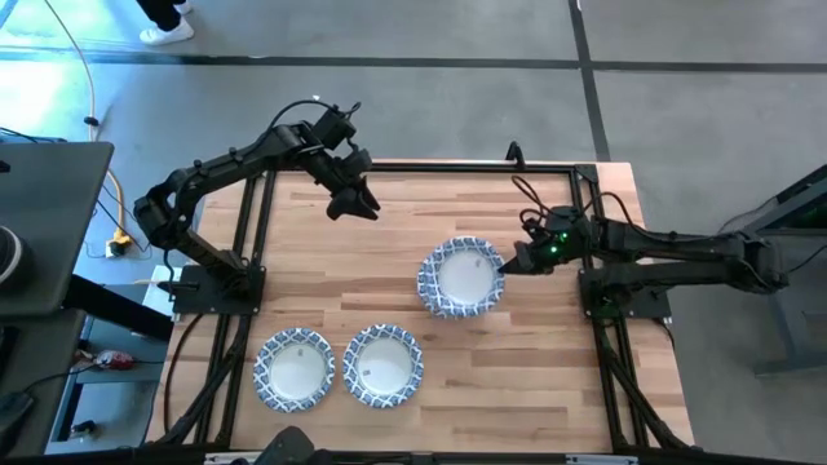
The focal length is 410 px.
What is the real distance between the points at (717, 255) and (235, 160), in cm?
84.8
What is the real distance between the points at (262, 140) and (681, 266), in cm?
84.9
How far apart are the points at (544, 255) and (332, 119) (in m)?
0.503
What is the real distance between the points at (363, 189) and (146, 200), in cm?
39.9
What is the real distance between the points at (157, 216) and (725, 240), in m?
0.969
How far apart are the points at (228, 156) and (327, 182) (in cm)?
19.3
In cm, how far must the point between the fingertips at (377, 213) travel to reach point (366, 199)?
4.2
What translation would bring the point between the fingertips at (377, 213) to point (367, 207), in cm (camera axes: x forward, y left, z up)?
-4.1, 1.8, 1.1
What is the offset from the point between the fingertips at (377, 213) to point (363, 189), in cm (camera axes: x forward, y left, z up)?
0.0, 3.1, 5.3
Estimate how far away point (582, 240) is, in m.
0.792
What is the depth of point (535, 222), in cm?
85.8
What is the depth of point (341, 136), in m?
0.809
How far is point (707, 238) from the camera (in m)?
0.727
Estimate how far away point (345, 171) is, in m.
0.820
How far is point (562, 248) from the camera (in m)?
0.833
